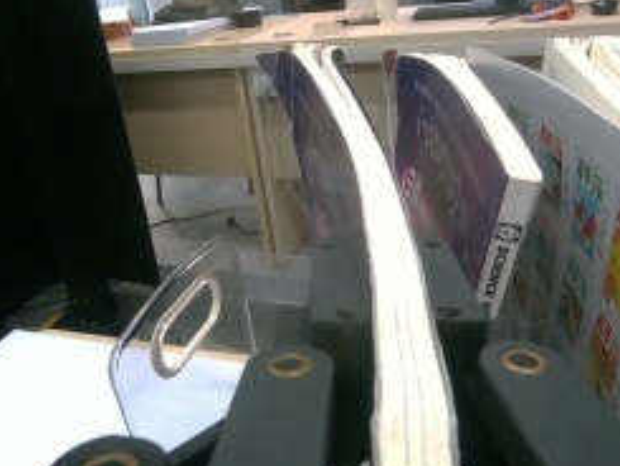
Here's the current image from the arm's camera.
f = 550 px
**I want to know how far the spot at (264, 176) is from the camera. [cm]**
174.4 centimetres

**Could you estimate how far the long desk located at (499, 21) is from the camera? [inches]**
54.8 inches

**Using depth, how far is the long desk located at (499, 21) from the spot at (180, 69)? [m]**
0.892 metres

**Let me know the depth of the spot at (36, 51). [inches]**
51.1 inches

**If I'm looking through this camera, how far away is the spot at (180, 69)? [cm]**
162.1 centimetres

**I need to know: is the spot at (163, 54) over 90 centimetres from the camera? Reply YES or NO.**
YES

